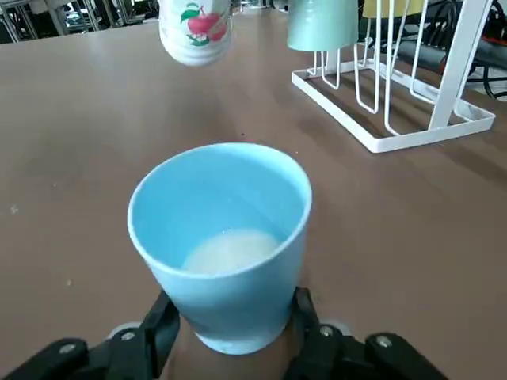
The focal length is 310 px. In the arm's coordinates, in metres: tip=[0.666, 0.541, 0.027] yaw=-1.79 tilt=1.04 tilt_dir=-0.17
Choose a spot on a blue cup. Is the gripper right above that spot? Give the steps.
Blue cup: at (230, 246)
Where the gripper would land: (241, 319)
Offset right in the picture ≈ -0.002 m
Offset up in the picture ≈ 0.020 m
Picture right, in the arm's axes = (cos(yaw), sin(yaw)) = (cos(-1.79), sin(-1.79)) = (-0.217, -0.976)
Picture up, in the arm's axes = (-sin(yaw), cos(yaw)) = (0.976, -0.217)
Move = offset right * picture right + offset up * picture up = -0.002 * (-0.217, -0.976) + 0.020 * (0.976, -0.217) = (0.020, -0.002) m
New position = tip + move = (0.666, 0.541) + (0.020, -0.002) = (0.686, 0.539) m
Distance to move = sqrt(0.020^2 + (-0.002)^2) = 0.02010 m
Lined up (within 0.02 m)? 0.02010 >= 0.02, so no
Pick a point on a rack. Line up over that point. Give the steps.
Rack: at (396, 103)
Where the gripper would land: (241, 319)
Offset right in the picture ≈ 0.179 m
Offset up in the picture ≈ 0.266 m
Picture right, in the arm's axes = (cos(yaw), sin(yaw)) = (cos(-1.79), sin(-1.79)) = (-0.217, -0.976)
Picture up, in the arm's axes = (-sin(yaw), cos(yaw)) = (0.976, -0.217)
Move = offset right * picture right + offset up * picture up = 0.179 * (-0.217, -0.976) + 0.266 * (0.976, -0.217) = (0.221, -0.232) m
New position = tip + move = (0.666, 0.541) + (0.221, -0.232) = (0.887, 0.309) m
Distance to move = sqrt(0.221^2 + (-0.232)^2) = 0.320 m
Lined up already (within 0.02 m)? 0.320 >= 0.02, so no
